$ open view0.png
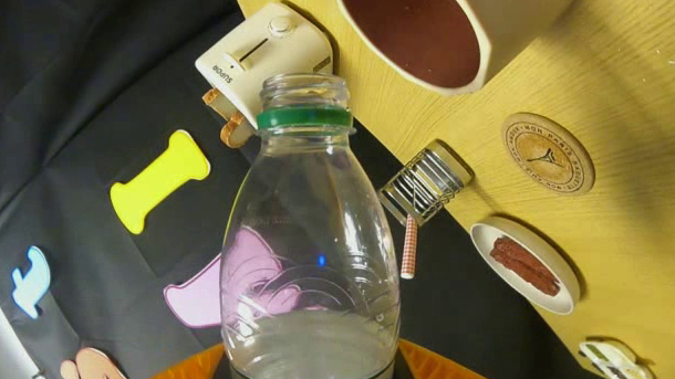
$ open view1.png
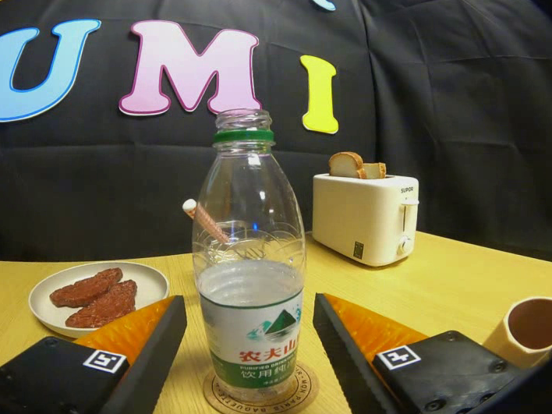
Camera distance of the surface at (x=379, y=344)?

89 mm

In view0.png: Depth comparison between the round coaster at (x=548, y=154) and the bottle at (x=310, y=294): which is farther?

The round coaster

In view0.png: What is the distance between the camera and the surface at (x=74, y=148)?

869 mm

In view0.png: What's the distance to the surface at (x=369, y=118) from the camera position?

535 mm

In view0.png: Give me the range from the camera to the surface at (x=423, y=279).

666 mm

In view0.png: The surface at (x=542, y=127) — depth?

252 mm

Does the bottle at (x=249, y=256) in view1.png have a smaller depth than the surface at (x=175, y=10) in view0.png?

Yes

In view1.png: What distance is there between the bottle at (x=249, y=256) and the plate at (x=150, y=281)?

282 mm

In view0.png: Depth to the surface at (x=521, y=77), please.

232 mm

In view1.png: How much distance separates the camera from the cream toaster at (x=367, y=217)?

393 mm

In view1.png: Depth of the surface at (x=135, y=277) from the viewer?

328 mm

